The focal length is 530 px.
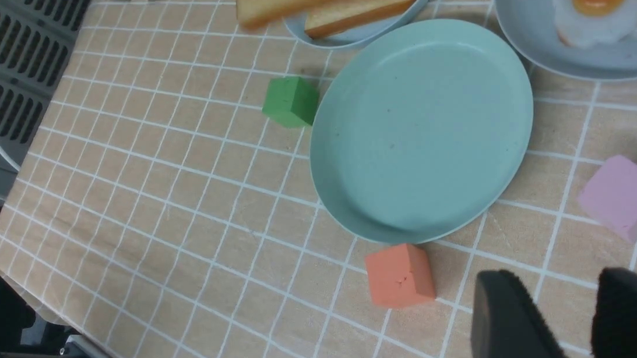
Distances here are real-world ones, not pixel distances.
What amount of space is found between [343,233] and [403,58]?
6.33 inches

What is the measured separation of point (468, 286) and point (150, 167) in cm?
39.9

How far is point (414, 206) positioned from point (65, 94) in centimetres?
59.1

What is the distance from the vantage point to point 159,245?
56.3 cm

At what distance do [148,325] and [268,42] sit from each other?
316 millimetres

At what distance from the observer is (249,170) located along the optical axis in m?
0.527

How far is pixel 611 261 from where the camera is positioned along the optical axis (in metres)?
0.322

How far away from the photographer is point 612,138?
0.344m

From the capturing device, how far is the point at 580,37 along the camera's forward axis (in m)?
0.374

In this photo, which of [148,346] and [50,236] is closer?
[148,346]

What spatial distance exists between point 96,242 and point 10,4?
1.777ft

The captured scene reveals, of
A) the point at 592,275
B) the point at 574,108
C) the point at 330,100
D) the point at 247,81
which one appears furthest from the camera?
the point at 247,81

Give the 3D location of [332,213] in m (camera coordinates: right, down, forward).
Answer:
(0.011, 0.028, 0.428)

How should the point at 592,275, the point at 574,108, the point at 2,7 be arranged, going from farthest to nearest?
the point at 2,7, the point at 574,108, the point at 592,275

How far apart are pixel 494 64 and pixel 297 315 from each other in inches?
10.05

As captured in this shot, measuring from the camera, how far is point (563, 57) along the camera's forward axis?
1.238 ft

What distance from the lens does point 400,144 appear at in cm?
43.5

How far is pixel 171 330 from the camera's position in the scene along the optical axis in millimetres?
514

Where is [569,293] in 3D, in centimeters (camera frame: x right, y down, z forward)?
(15.9, 7.3, 32.9)

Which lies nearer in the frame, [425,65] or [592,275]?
[592,275]

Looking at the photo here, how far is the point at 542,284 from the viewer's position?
0.340 m

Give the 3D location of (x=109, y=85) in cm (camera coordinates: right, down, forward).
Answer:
(-27.7, -12.5, 72.2)
